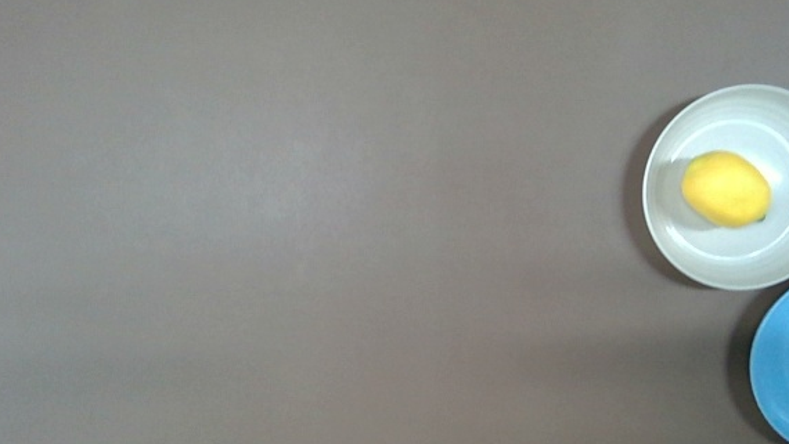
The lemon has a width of 0.082 m.
